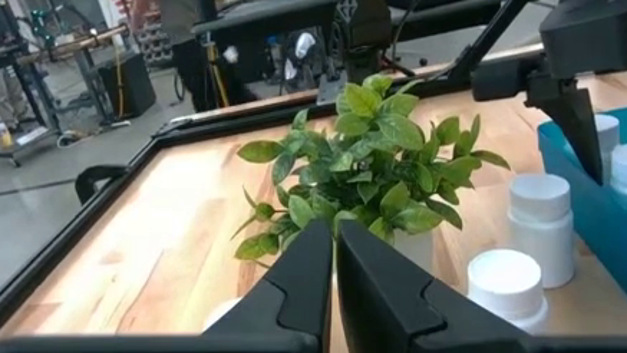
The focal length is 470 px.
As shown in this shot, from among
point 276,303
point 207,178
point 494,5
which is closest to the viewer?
point 276,303

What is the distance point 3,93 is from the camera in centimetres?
358.4

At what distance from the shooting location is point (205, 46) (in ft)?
3.973

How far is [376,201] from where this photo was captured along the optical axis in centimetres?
27.5

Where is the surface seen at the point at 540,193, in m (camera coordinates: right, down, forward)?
(0.147, 0.010, 0.309)

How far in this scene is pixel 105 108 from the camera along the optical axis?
12.580 ft

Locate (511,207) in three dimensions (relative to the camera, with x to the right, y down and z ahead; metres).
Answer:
(0.135, 0.021, 0.326)

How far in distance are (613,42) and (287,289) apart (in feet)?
0.833

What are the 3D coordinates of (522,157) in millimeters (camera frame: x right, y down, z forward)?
(231, -22, 523)

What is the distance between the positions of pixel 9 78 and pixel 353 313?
14.223 ft

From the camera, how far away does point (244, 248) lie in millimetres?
292

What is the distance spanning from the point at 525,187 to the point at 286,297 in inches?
11.45

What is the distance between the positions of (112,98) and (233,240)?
3.753 m

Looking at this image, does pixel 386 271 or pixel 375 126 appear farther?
pixel 375 126

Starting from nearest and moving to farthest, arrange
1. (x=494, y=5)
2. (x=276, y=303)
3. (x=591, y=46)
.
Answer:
(x=276, y=303)
(x=591, y=46)
(x=494, y=5)

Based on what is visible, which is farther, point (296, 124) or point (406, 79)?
point (406, 79)

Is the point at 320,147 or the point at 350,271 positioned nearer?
the point at 350,271

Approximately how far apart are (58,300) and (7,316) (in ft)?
0.179

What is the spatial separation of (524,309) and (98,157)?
11.351 feet

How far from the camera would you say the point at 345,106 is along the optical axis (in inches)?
10.42

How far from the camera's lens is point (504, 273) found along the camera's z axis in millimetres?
242

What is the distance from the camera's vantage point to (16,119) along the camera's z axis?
3689 millimetres

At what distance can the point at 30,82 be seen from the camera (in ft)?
11.979
